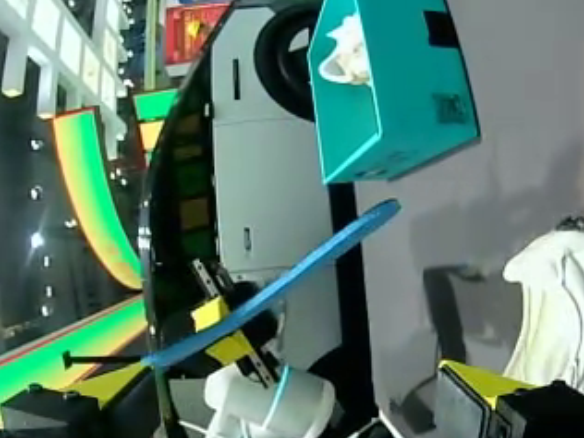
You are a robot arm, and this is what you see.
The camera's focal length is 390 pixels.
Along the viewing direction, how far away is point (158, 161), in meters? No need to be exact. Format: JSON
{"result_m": 2.71}
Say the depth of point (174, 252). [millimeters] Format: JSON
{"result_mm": 2806}
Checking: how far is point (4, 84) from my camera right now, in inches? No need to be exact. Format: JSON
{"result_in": 202}
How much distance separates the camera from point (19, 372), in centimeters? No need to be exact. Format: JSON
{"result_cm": 483}
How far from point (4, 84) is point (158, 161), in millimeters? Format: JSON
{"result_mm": 5052}
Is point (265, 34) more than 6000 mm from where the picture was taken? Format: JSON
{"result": false}
